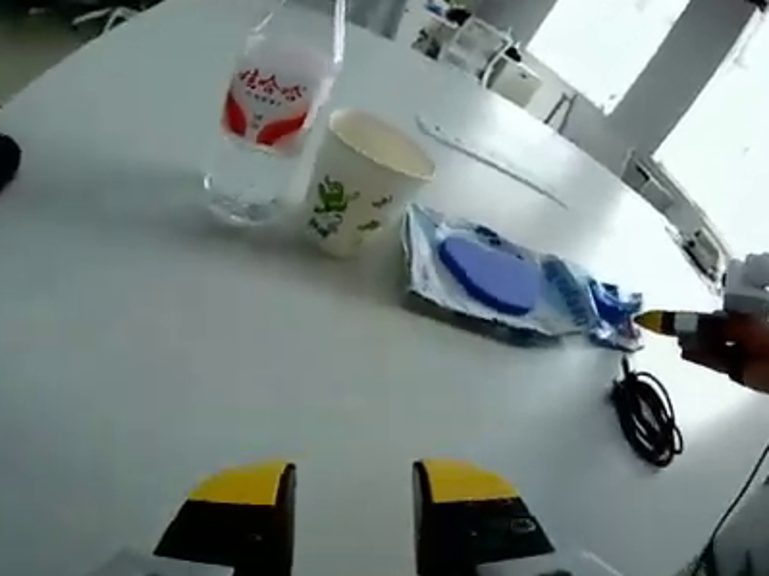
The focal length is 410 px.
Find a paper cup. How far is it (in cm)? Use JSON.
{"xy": [371, 168], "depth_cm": 21.9}
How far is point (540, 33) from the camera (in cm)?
355.1
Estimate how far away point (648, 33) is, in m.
2.311
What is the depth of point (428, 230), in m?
0.331
